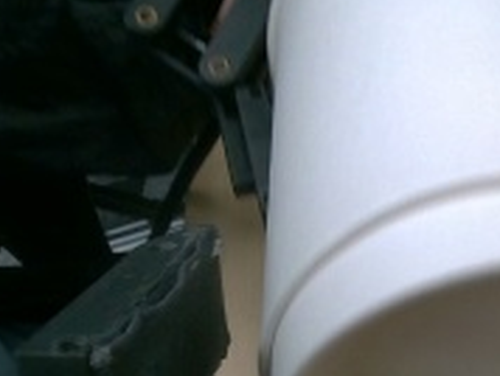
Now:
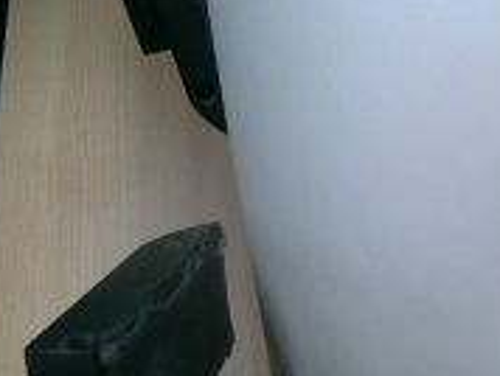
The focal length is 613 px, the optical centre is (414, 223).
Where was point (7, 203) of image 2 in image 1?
out of view
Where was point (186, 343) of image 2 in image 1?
on the gripper
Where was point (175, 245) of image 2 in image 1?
on the gripper
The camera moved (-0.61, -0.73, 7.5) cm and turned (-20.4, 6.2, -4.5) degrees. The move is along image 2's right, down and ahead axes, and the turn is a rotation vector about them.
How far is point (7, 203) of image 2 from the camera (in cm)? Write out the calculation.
Match in image 1: out of view, so can't triangulate
Depth by eye ~ 20.9 cm
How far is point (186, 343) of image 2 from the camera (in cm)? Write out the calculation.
Match in image 1: it moves with the camera, so can't triangulate
Depth by eye ~ 8.0 cm
